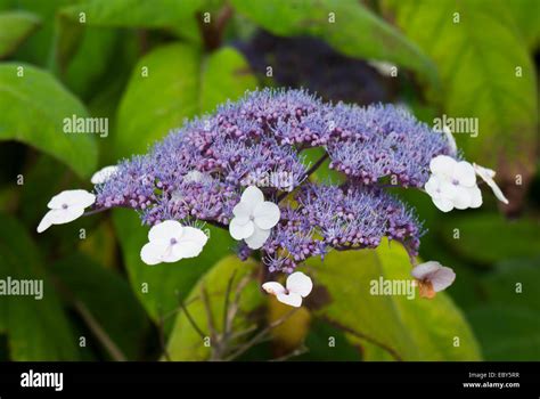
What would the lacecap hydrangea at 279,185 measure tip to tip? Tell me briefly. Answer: That's around 18.6 cm.
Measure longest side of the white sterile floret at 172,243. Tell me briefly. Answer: Roughly 2.7 cm.
